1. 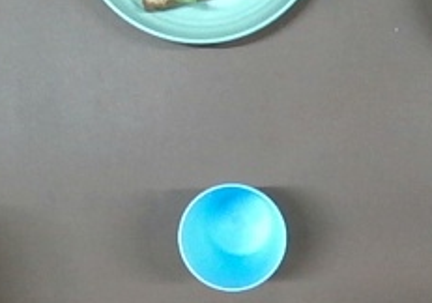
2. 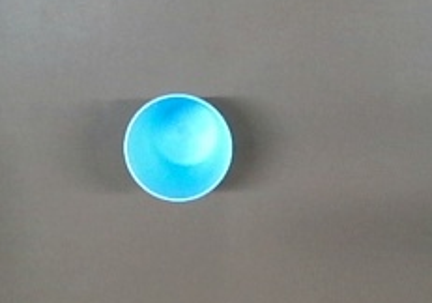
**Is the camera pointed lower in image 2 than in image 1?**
yes

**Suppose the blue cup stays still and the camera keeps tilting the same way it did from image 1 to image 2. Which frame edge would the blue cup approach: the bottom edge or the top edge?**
the top edge

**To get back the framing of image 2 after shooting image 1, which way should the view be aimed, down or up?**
down

